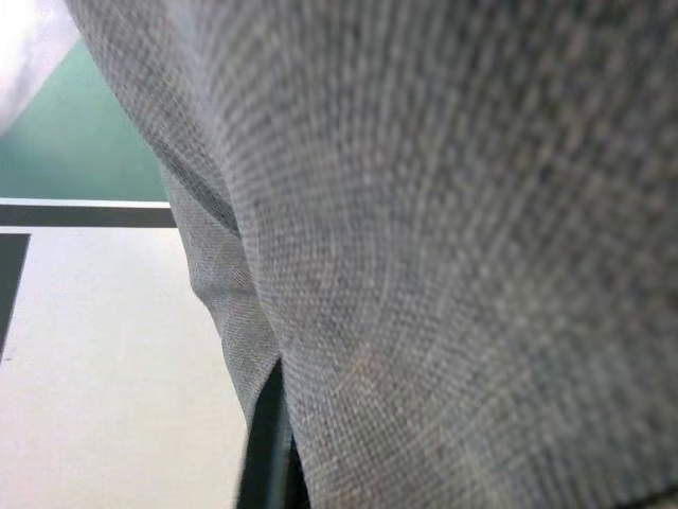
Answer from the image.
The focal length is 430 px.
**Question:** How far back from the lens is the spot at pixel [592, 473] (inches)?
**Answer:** roughly 2.7 inches

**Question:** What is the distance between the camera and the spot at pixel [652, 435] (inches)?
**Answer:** roughly 2.7 inches

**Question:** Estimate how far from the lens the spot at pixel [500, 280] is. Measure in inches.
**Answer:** roughly 3.1 inches

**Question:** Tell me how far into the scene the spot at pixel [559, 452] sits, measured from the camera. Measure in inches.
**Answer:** roughly 2.8 inches

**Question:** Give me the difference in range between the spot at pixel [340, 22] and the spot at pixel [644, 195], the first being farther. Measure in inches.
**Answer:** roughly 1.1 inches

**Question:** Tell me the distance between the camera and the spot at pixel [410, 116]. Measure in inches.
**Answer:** roughly 3.0 inches

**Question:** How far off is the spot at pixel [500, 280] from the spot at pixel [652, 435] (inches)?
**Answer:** roughly 1.3 inches

